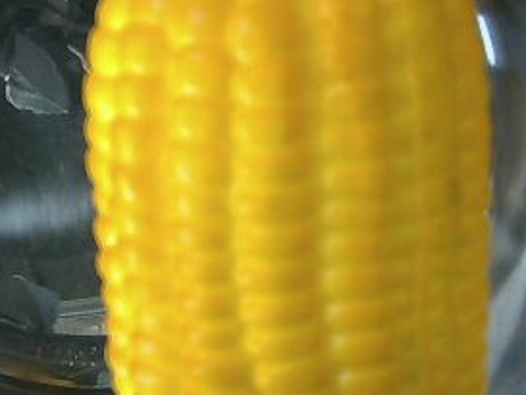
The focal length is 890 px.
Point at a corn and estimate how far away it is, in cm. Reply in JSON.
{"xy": [288, 130], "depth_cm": 9.1}
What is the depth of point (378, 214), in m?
0.09
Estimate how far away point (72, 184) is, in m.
0.24
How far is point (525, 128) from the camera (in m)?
0.17
